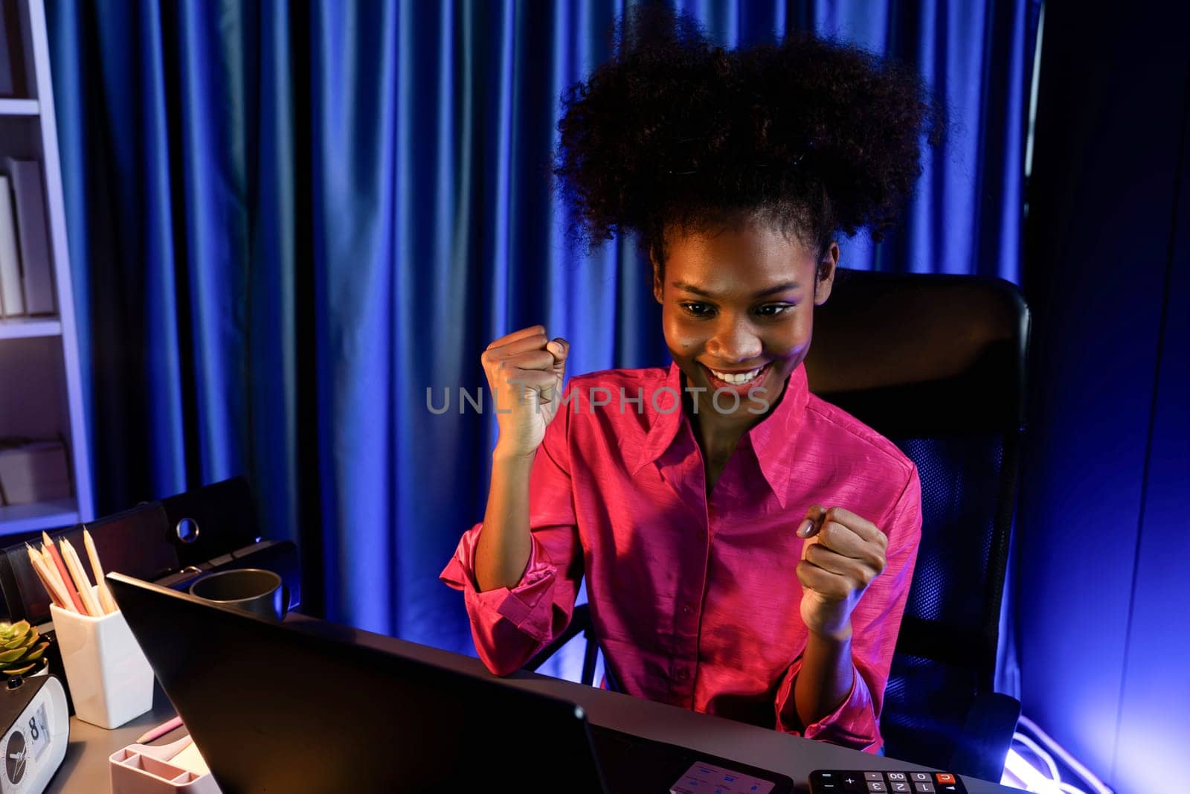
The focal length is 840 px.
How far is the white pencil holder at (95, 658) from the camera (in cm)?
82.8
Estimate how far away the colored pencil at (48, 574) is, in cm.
83.9
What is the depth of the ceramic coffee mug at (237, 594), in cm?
87.5
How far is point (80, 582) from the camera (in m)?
0.839
